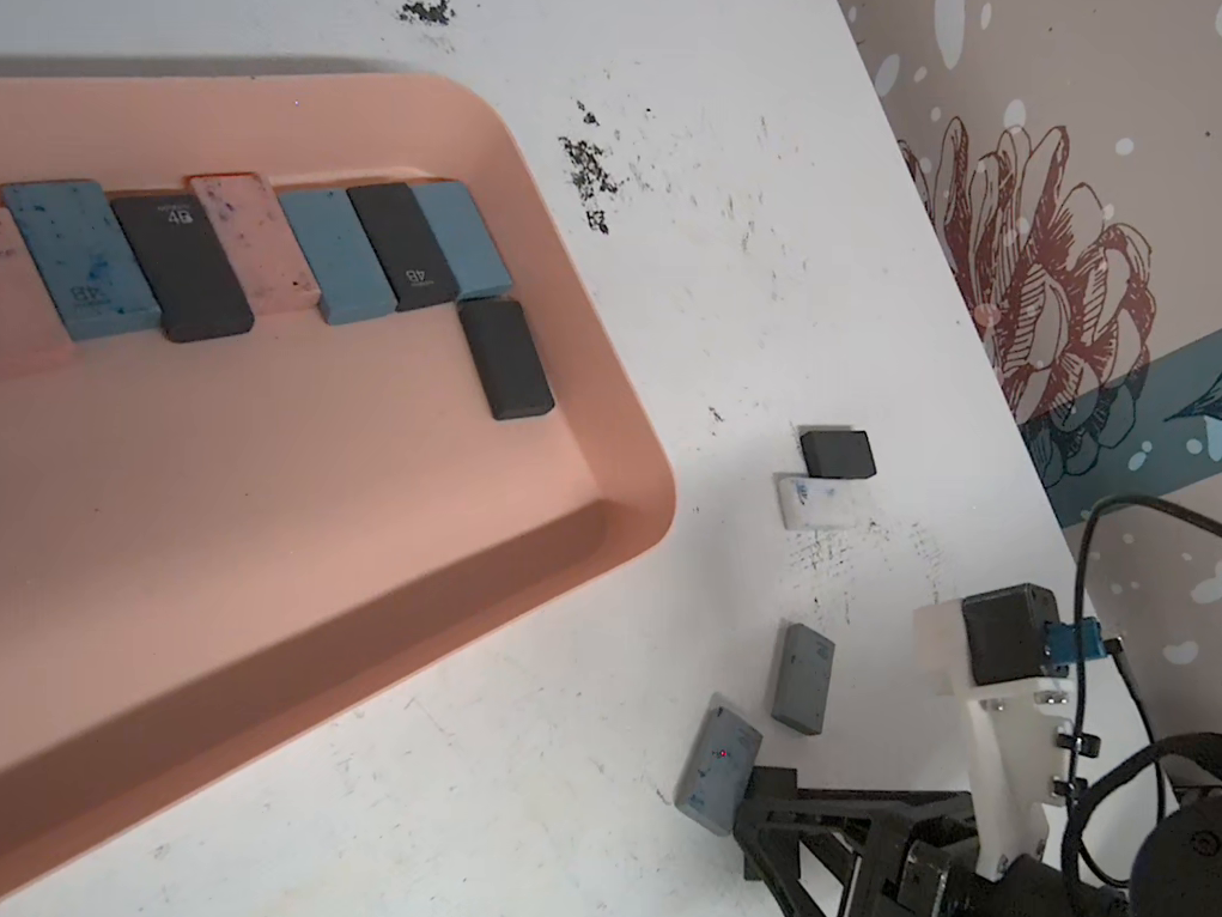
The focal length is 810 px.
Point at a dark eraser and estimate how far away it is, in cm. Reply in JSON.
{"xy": [165, 224], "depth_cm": 26.0}
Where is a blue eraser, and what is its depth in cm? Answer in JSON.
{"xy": [61, 213], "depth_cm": 24.3}
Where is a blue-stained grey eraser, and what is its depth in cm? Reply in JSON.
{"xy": [357, 293], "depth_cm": 29.2}
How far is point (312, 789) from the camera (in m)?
0.256
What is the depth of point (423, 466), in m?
0.301
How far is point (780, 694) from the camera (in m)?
0.376
